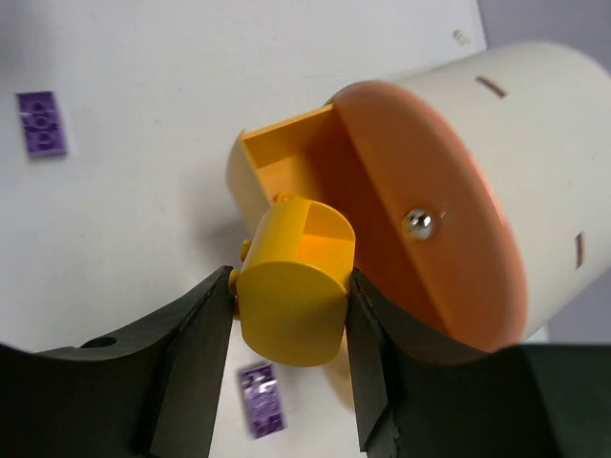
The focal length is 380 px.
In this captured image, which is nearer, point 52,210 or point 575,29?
point 52,210

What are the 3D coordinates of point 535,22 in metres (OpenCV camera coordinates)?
(0.322, -0.299, 0.519)

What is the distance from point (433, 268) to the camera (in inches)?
9.72

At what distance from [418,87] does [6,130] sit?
38.7cm

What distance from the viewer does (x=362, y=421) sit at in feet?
0.338

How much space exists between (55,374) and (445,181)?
206 mm

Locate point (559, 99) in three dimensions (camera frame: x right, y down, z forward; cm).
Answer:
(16.3, -8.7, 23.8)

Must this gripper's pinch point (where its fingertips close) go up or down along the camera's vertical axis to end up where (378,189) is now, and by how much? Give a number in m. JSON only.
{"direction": "up", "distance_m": 0.049}

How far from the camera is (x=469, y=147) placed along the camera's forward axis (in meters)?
0.200

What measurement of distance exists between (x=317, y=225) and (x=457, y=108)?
0.427 feet

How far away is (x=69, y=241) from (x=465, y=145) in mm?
355

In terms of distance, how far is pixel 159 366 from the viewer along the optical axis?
0.070 metres

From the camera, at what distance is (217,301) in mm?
114

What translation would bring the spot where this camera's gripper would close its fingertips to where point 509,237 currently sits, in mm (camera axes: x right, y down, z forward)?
(114, -15, 47)

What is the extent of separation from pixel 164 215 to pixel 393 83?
267mm

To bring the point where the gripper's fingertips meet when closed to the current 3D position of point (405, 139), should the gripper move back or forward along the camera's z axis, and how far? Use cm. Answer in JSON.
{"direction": "forward", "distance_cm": 7.6}

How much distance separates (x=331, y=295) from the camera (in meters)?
0.124

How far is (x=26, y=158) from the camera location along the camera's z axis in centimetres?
36.2

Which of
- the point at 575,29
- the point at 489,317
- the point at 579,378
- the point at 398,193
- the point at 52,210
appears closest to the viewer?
the point at 579,378

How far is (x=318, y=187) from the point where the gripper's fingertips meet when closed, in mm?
196

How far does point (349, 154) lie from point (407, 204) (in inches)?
4.76

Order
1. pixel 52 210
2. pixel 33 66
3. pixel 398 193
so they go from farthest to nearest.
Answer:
pixel 33 66
pixel 52 210
pixel 398 193

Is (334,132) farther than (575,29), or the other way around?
(575,29)

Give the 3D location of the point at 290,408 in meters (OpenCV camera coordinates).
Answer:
(-0.016, 0.179, 0.383)

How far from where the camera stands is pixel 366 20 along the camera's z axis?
533 mm

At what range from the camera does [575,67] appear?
260 millimetres
